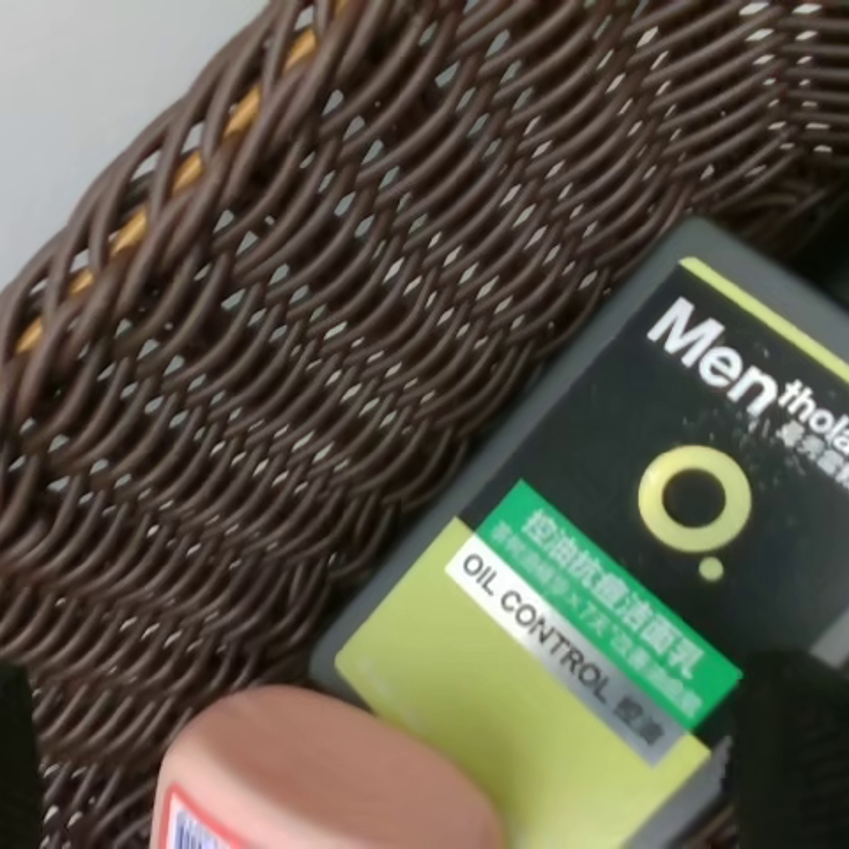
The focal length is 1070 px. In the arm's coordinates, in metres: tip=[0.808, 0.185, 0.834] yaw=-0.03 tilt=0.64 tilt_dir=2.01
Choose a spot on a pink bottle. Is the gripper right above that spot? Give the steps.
Pink bottle: pixel (328, 779)
Spot straight below the gripper: (471, 668)
Error right in the image ≈ -0.017 m
Error up in the image ≈ -0.015 m
Image right, in the arm's axes = (cos(yaw), sin(yaw)) = (cos(-0.03), sin(-0.03)) = (1.000, -0.030)
Image up, in the arm's axes = (-sin(yaw), cos(yaw)) = (0.030, 1.000)
Move = error right × image right + error up × image up = -0.017 × (1.000, -0.030) + (-0.015) × (0.030, 1.000) = (-0.017, -0.014) m
New position = tip + move = (0.808, 0.185) + (-0.017, -0.014) = (0.791, 0.171) m
Distance to move = √((-0.017)² + (-0.014)²) = 0.022 m
Lined up (within 0.02 m)? 0.022 ≥ 0.02, so no
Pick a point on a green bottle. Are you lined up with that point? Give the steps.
Green bottle: pixel (609, 586)
Spot straight below the gripper: (471, 668)
Error right in the image ≈ 0.022 m
Error up in the image ≈ 0.013 m
Image right, in the arm's axes = (cos(yaw), sin(yaw)) = (cos(-0.03), sin(-0.03)) = (1.000, -0.030)
Image up, in the arm's axes = (-sin(yaw), cos(yaw)) = (0.030, 1.000)
Move = error right × image right + error up × image up = 0.022 × (1.000, -0.030) + 0.013 × (0.030, 1.000) = (0.022, 0.012) m
New position = tip + move = (0.808, 0.185) + (0.022, 0.012) = (0.830, 0.197) m
Distance to move = √(0.022² + 0.012²) = 0.025 m
Lined up (within 0.02 m)? 0.025 ≥ 0.02, so no
